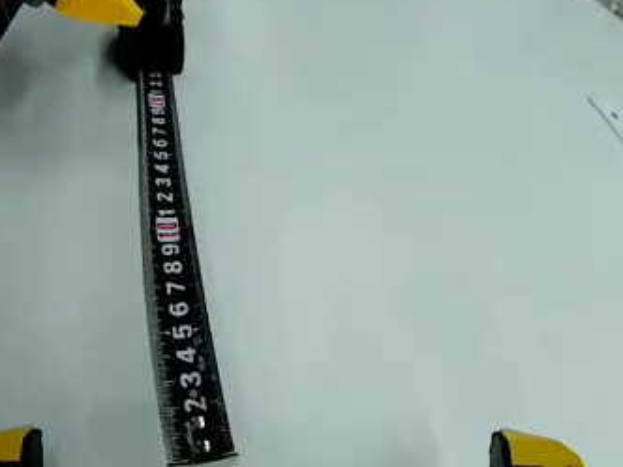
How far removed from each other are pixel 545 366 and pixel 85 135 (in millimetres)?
283

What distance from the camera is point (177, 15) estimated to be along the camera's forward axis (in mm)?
221

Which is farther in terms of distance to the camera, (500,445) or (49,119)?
(49,119)

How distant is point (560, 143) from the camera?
25.3 centimetres

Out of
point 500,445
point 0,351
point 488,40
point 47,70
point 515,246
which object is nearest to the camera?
point 500,445

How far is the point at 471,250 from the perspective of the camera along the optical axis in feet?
0.635

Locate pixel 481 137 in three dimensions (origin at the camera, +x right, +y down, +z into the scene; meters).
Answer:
(0.113, -0.062, 0.239)

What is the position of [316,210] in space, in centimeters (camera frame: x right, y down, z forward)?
(0.2, -1.1, 19.4)

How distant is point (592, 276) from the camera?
0.644ft

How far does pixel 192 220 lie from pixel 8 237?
104mm

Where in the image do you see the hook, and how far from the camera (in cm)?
(199, 452), 12.1 cm

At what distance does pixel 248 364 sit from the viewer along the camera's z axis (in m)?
0.152

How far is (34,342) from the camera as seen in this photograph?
141 mm

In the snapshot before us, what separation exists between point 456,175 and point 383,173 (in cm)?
4.6

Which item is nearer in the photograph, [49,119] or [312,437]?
[312,437]

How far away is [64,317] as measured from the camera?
15.0 cm

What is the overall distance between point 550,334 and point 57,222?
10.27 inches

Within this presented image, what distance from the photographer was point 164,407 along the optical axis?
131mm
